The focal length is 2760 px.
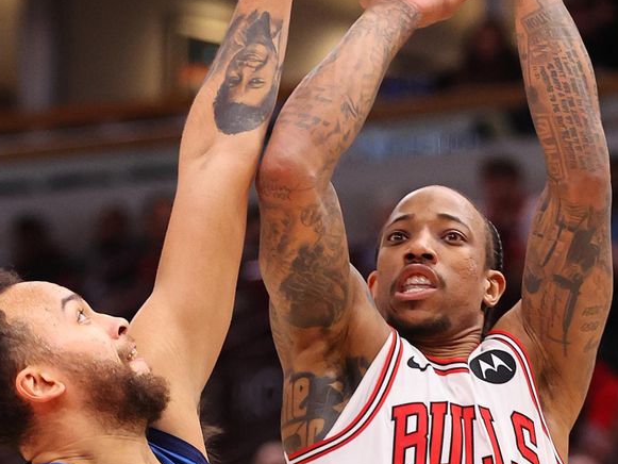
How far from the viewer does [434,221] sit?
6694 mm

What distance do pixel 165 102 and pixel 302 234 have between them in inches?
603

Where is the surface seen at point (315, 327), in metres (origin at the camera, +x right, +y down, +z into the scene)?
(0.01, 0.22, 6.28)

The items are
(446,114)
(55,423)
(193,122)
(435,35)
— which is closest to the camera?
(55,423)

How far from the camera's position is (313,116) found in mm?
6257

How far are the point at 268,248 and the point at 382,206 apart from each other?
35.8 ft

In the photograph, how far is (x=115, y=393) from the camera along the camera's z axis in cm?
543

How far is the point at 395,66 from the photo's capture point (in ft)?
79.8

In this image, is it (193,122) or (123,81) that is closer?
(193,122)

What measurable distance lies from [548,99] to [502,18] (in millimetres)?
15969

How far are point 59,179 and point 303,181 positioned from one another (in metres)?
15.2

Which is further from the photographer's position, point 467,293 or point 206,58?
point 206,58

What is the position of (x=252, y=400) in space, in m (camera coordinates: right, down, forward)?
(-0.32, 0.95, 15.53)

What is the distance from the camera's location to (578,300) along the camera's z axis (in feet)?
21.8

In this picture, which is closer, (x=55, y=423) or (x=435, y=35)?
(x=55, y=423)

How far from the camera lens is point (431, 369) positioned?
641 centimetres

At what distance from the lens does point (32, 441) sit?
5475 millimetres

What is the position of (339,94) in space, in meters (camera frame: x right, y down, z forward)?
(0.07, -0.32, 6.37)

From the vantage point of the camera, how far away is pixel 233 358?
16.0 meters

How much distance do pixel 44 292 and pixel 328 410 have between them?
3.00 ft

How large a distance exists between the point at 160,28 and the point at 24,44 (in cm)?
129

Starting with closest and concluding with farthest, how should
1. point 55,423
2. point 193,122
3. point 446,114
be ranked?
point 55,423 < point 193,122 < point 446,114

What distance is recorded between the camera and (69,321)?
553cm
